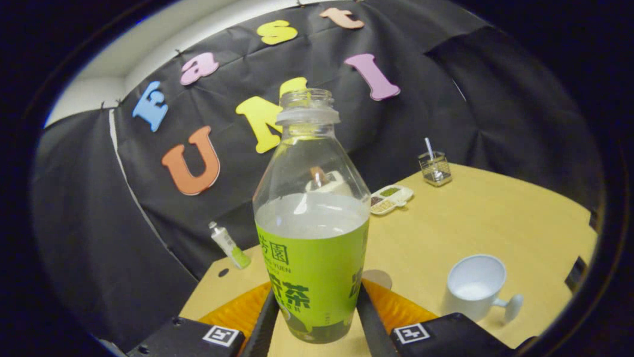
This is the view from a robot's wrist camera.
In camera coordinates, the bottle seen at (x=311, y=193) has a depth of 8 centimeters.
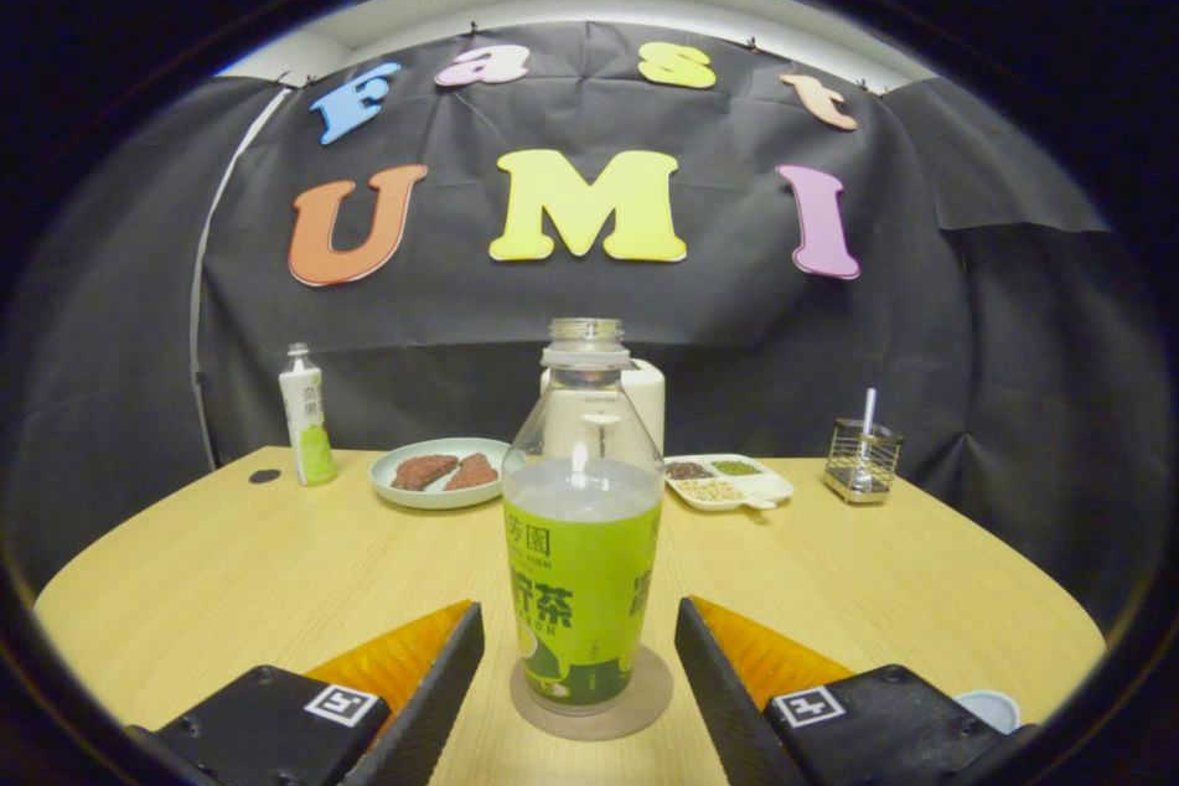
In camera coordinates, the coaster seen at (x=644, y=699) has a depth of 18 centimeters.
